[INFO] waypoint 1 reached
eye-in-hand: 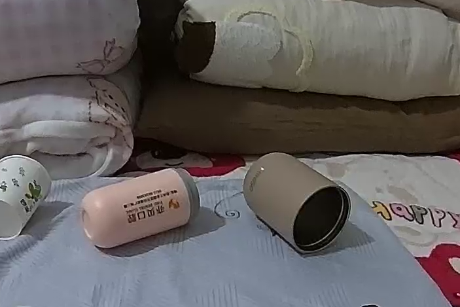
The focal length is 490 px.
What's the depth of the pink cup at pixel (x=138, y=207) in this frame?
around 0.484 meters
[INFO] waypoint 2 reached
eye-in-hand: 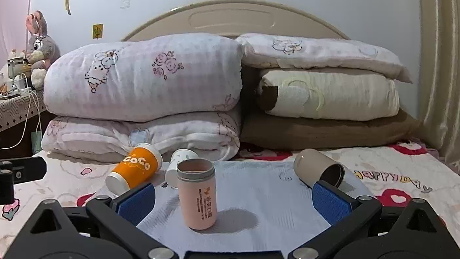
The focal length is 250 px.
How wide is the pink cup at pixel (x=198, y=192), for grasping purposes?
around 0.064 meters
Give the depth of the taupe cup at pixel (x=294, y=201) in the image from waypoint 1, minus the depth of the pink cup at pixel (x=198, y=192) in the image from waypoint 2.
0.094 meters
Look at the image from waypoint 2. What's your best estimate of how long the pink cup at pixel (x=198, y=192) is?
around 0.130 meters
